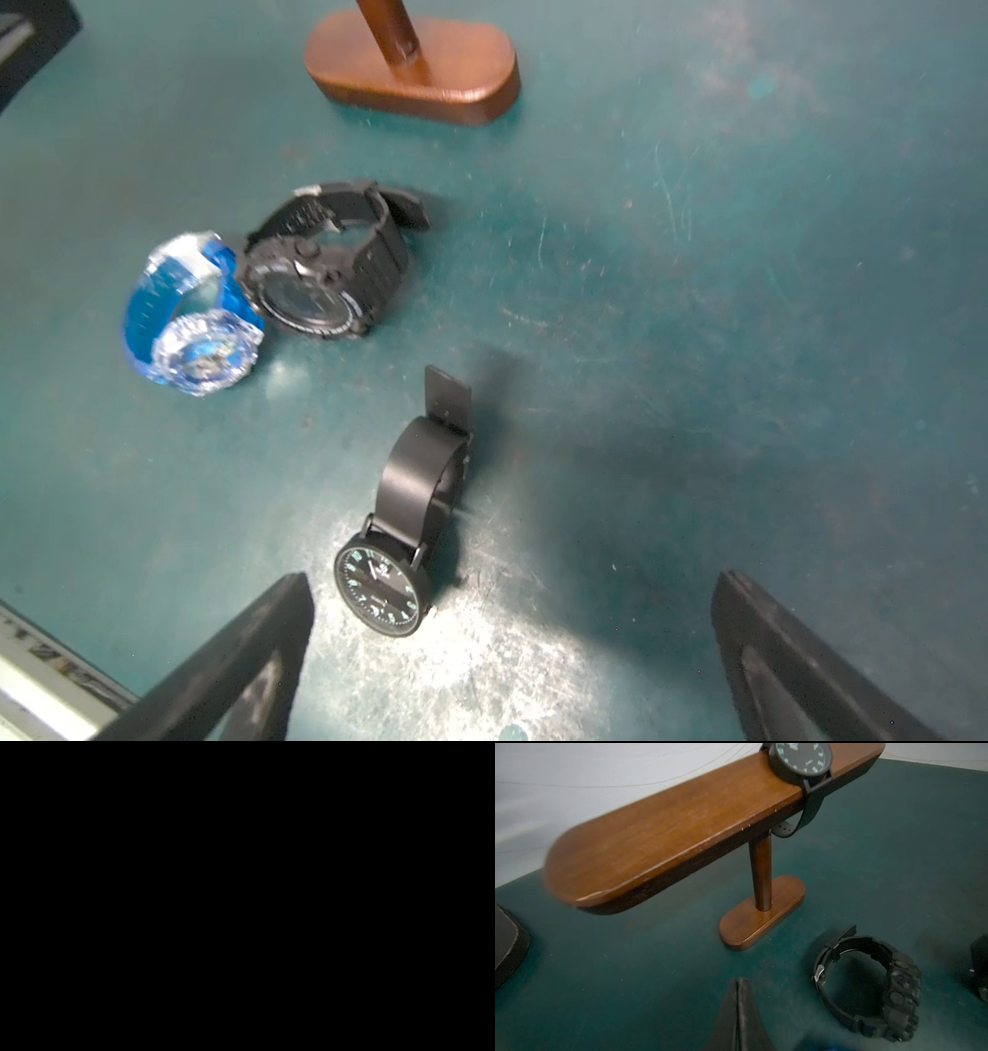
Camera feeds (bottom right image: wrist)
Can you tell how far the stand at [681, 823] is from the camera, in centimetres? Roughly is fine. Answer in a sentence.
From the lens, the stand at [681, 823] is about 9 cm away.
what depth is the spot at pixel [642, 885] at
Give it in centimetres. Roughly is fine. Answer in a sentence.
Measured from the camera, the spot at pixel [642, 885] is 8 cm away.
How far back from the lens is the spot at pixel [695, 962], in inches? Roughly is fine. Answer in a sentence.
The spot at pixel [695, 962] appears at a camera distance of 8 in.
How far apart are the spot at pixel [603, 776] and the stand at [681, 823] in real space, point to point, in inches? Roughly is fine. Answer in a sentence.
From the spot at pixel [603, 776] to the stand at [681, 823] it is 16 in.
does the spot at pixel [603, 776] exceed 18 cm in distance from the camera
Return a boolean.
true
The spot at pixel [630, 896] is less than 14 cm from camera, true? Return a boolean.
true
